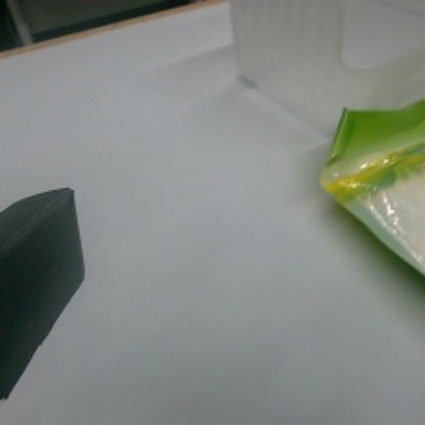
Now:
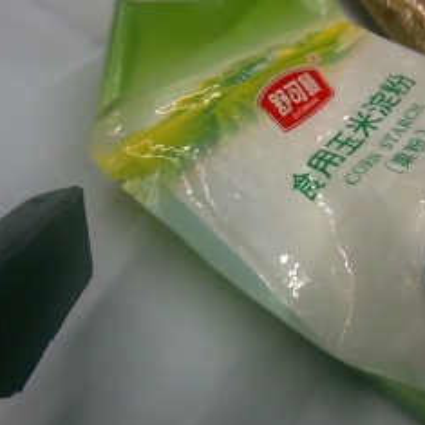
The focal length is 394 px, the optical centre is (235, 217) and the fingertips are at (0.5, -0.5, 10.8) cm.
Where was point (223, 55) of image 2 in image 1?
[406, 140]
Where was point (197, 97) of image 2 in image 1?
[384, 160]
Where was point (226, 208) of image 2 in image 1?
[396, 218]
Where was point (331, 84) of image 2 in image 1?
out of view
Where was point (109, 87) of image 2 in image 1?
[334, 152]
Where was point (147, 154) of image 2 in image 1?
[351, 186]
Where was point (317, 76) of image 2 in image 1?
out of view
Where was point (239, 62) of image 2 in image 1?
[416, 144]
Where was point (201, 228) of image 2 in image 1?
[379, 226]
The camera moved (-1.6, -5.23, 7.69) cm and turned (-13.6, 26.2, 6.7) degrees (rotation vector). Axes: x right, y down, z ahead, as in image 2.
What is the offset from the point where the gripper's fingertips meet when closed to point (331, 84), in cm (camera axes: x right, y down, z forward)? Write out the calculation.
Match in image 1: out of view, so can't triangulate
Depth by eye ≈ 15.5 cm
Right of the camera = (x - centre x) · depth / focal length = (331 - 235) · 15.5 / 394 = 3.8 cm
Down from the camera = (y - centre y) · depth / focal length = (84 - 217) · 15.5 / 394 = -5.2 cm
Offset = (right, down, depth) - fingertips = (3.8, -5.2, 15.5) - (0.5, -0.5, 10.8) = (3.3, -4.7, 4.7) cm
Is that point where the fingertips would close? no
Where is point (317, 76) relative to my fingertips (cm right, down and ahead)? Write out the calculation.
Match in image 1: out of view, so can't triangulate
Depth by eye ≈ 15.6 cm
Right of the camera = (x - centre x) · depth / focal length = (317 - 235) · 15.6 / 394 = 3.2 cm
Down from the camera = (y - centre y) · depth / focal length = (76 - 217) · 15.6 / 394 = -5.6 cm
Offset = (right, down, depth) - fingertips = (3.2, -5.6, 15.6) - (0.5, -0.5, 10.8) = (2.7, -5.1, 4.8) cm
Is that point where the fingertips would close? no
